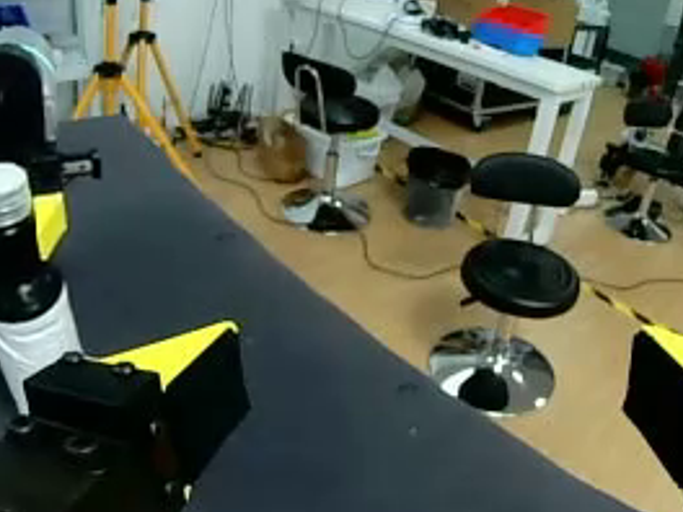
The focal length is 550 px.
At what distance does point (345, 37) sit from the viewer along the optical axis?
2715 mm

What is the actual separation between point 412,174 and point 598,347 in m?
0.992

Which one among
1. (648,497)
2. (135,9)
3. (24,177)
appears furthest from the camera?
(135,9)

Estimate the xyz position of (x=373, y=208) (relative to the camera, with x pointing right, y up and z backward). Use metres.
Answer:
(0.137, 0.204, -2.312)

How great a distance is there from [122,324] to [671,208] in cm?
287.9

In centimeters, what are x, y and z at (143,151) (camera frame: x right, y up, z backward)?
(-30.3, 14.5, -78.0)

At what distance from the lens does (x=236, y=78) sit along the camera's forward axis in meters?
2.738

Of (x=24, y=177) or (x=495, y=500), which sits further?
(x=495, y=500)

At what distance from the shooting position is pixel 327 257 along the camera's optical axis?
1.977m

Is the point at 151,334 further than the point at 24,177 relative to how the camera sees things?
Yes

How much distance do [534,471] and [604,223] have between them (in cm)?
229.1

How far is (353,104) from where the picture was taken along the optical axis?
6.325 ft

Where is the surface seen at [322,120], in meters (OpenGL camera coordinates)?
(-0.072, 0.460, -1.829)

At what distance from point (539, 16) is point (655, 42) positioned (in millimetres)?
3650

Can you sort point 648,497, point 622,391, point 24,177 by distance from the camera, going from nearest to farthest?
point 24,177 < point 648,497 < point 622,391

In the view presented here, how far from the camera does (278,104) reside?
3002 mm

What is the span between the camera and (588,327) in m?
1.731

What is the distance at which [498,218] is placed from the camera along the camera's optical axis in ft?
7.600

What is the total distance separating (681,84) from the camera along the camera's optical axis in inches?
93.33

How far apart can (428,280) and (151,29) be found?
1682 mm

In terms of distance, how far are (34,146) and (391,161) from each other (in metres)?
2.430

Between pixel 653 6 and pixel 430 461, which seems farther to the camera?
pixel 653 6

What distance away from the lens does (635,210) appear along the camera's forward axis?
8.099ft
